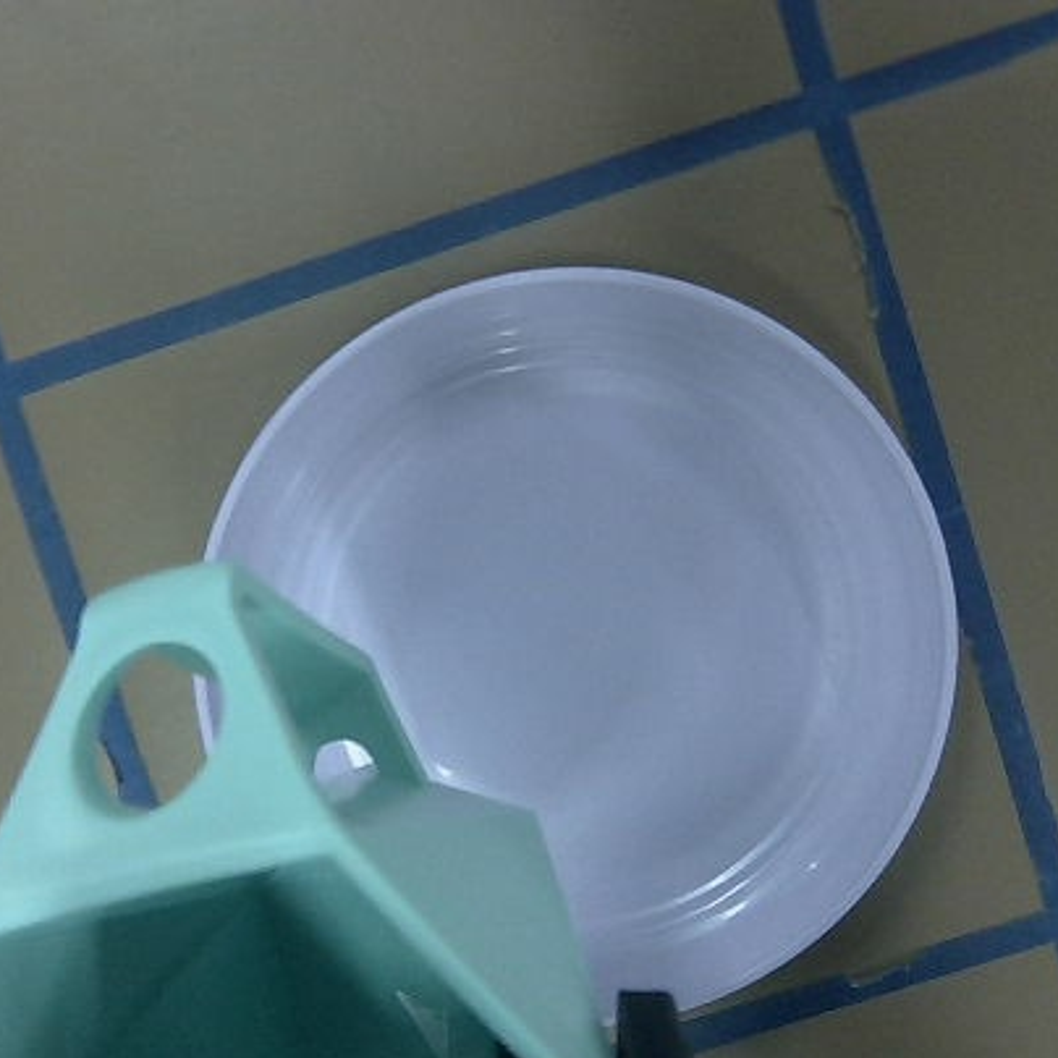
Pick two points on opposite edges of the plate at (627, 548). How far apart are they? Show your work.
Real span: about 19.3 cm
Edges: (394, 315), (881, 870)
Apparent span = sqrt((881 - 394)^2 + (870 - 315)^2) = 738 px
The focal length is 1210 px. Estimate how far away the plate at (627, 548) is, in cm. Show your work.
Distance = focal length * real span / apparent span = 1210 * 19.3 / 738 = 31.6 cm
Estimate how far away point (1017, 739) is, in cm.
34.3
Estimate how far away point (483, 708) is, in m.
0.34
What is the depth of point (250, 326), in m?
0.34
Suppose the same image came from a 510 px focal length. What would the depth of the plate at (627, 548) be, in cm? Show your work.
Distance = focal length * real span / apparent span = 510 * 19.3 / 738 = 13.3 cm
